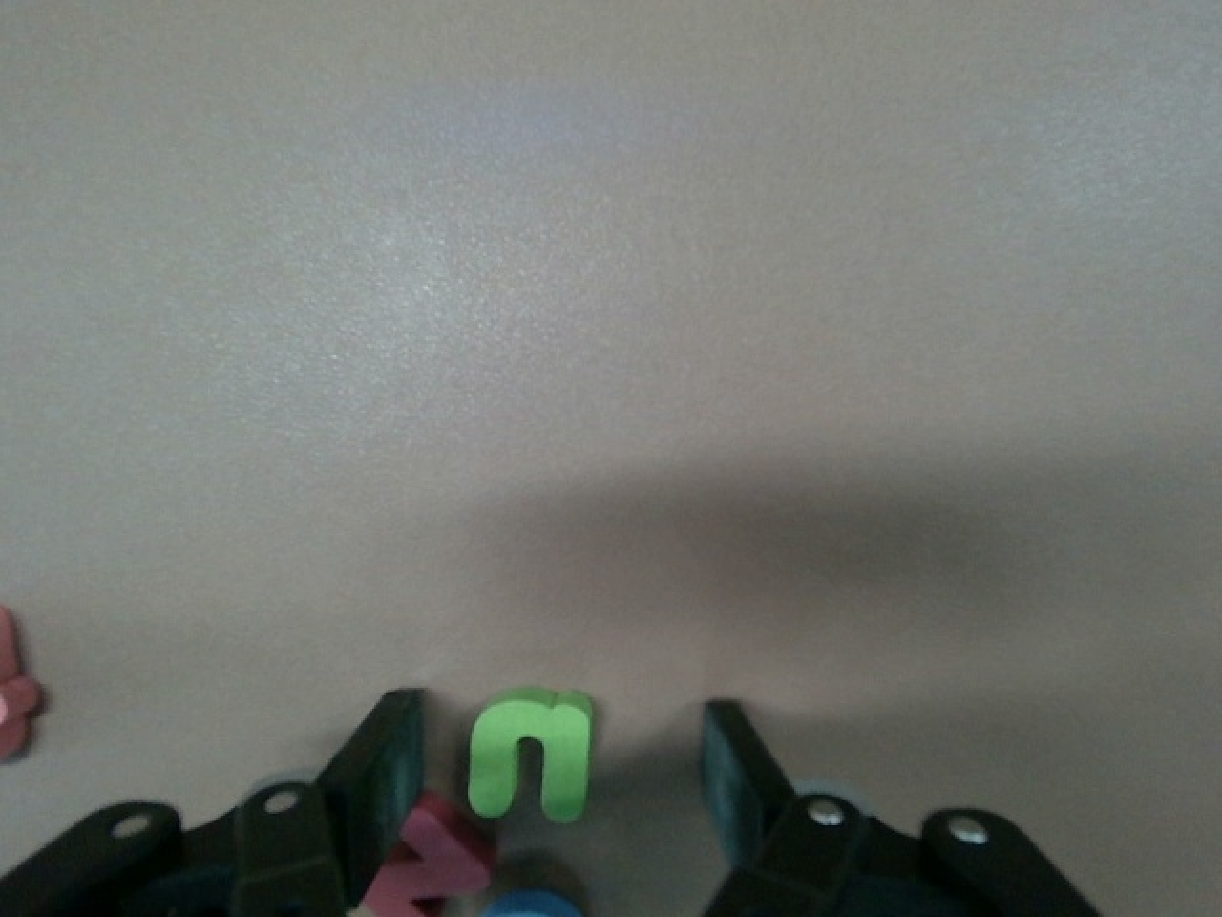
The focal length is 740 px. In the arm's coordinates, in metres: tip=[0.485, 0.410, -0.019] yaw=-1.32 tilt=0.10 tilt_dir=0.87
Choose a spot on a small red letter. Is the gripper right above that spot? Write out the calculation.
Small red letter: pixel (442, 849)
Where the gripper would land: (567, 730)
Error right in the image ≈ -0.023 m
Error up in the image ≈ -0.017 m
Image right, in the arm's axes = (cos(yaw), sin(yaw)) = (cos(-1.32), sin(-1.32)) = (0.248, -0.969)
Image up, in the arm's axes = (-sin(yaw), cos(yaw)) = (0.969, 0.248)
Move = error right × image right + error up × image up = -0.023 × (0.248, -0.969) + (-0.017) × (0.969, 0.248) = (-0.022, 0.018) m
New position = tip + move = (0.485, 0.410) + (-0.022, 0.018) = (0.463, 0.428) m
Length of the move = √((-0.022)² + 0.018²) = 0.028 m
Lined up (within 0.02 m)? 0.028 ≥ 0.02, so no
